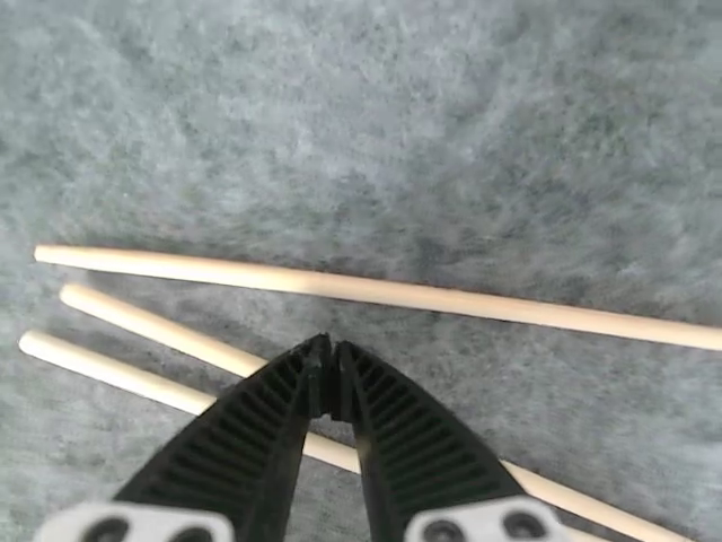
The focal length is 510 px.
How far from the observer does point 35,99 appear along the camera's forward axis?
112mm

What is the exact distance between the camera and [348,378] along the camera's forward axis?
0.110 m

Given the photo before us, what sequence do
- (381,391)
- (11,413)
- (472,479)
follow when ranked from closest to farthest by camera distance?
(472,479) → (381,391) → (11,413)

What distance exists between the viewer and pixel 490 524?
2.86 inches

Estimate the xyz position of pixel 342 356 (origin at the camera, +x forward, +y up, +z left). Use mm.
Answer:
(116, -19, 7)

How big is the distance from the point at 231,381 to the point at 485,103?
0.091 metres

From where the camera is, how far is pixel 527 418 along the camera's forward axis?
0.444 feet

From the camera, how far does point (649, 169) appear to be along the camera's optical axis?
0.122 m

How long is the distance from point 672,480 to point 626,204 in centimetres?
8.0

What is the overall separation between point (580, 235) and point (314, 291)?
0.217 feet

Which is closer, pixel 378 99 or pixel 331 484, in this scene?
pixel 378 99

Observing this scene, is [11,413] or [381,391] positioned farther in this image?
[11,413]

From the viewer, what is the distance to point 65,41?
0.361ft

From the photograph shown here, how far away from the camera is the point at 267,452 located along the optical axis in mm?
89

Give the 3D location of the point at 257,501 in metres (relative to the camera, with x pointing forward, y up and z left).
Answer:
(0.078, -0.035, 0.018)

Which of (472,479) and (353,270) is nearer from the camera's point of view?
(472,479)

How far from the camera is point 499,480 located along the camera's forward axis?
0.083m

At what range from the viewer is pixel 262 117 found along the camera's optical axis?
0.380 ft

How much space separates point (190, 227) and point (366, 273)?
0.141 ft

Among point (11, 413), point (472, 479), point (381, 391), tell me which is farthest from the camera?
point (11, 413)

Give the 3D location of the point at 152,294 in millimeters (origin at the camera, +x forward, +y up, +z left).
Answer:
(122, -5, 53)

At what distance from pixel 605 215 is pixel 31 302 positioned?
139mm

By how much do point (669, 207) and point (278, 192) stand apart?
9.4cm
